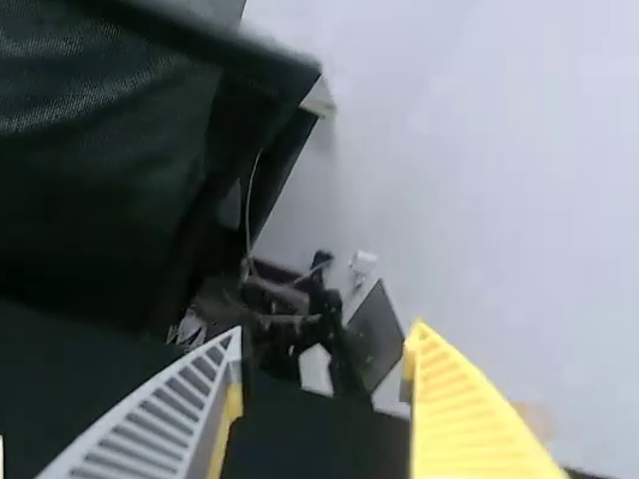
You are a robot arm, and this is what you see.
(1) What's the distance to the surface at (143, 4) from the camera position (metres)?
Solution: 0.508m
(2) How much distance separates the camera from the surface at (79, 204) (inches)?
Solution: 24.8in
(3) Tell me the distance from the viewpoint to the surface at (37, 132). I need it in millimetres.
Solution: 560mm
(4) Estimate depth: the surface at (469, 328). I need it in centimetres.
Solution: 120.1cm
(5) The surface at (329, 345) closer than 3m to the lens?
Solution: Yep
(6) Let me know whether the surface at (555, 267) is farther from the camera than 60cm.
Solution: Yep
